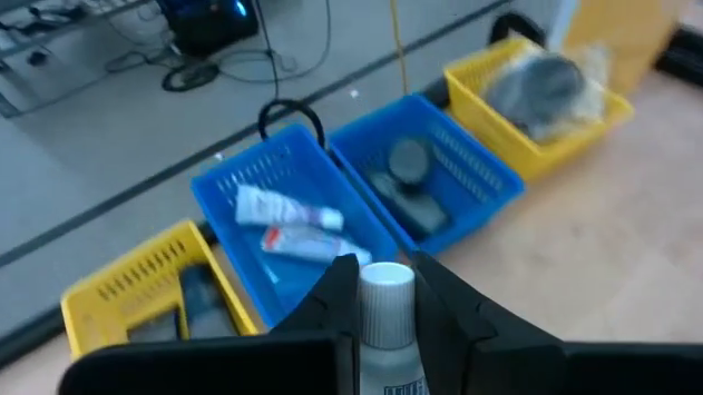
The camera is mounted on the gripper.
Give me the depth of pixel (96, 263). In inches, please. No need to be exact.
54 inches
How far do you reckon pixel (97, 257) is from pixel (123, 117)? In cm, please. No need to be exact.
87 centimetres
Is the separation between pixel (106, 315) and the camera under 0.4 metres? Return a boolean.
True
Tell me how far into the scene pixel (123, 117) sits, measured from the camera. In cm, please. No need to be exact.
191 centimetres
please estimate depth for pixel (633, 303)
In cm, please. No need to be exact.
28 centimetres
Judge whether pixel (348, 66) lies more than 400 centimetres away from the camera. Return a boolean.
False
